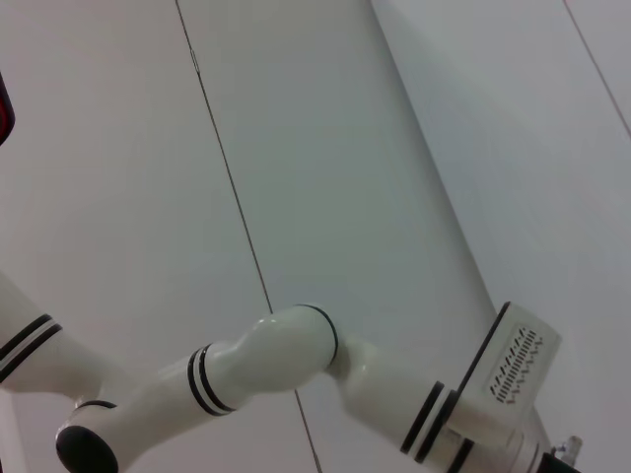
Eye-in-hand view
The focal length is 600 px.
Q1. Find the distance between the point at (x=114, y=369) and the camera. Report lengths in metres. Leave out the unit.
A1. 0.570

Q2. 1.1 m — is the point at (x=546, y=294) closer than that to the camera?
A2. Yes.

